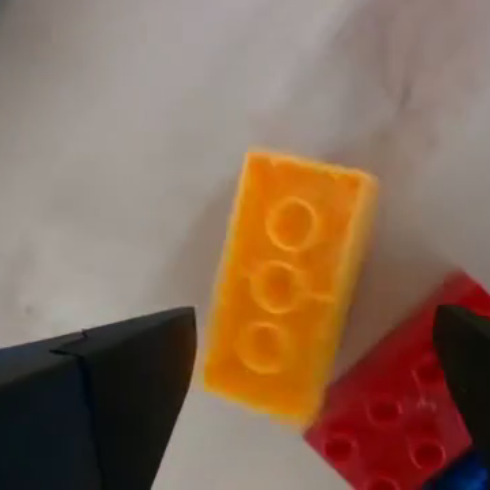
The planar move that aligns the end effector with the yellow block at (x=290, y=278) is 0.2 inches to the left and 0.5 inches up.
The red block at (x=406, y=410) is located 1.2 inches from the end effector's fingertips.
